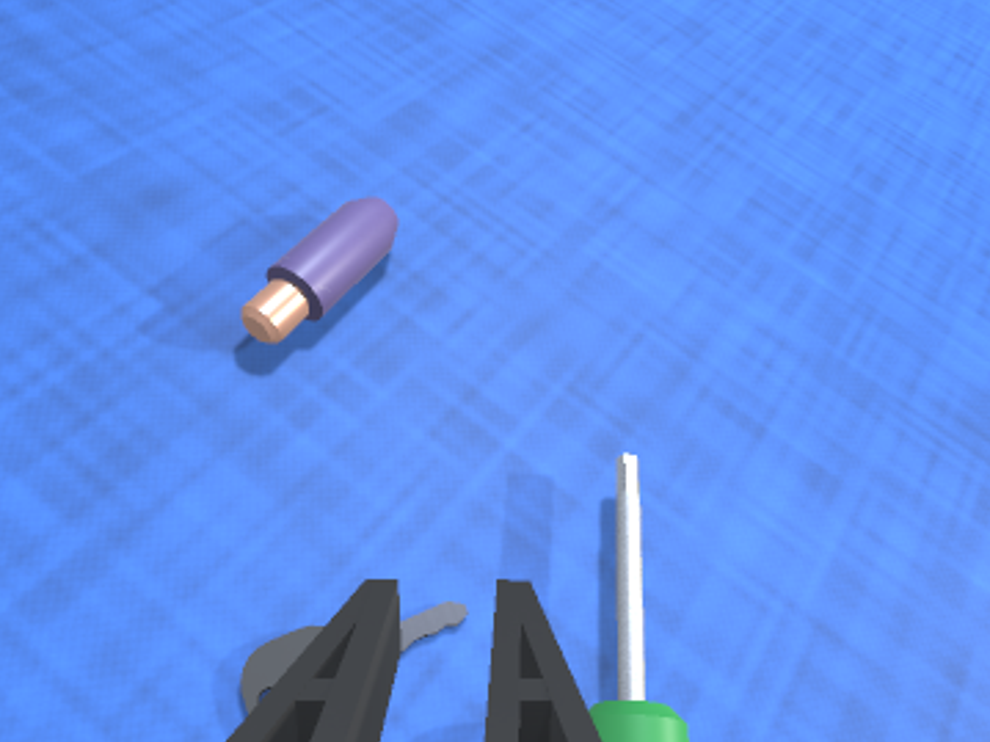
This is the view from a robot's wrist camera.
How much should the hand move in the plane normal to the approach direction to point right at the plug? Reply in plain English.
4.0 cm to the left and 3.2 cm up in the tool frame.

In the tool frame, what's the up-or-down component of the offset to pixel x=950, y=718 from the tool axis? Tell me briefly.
Around 6.9 cm down, I think.

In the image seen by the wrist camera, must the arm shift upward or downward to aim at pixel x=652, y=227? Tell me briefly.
I'd say up.

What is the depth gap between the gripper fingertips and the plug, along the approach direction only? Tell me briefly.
About 9.8 cm along the axis.

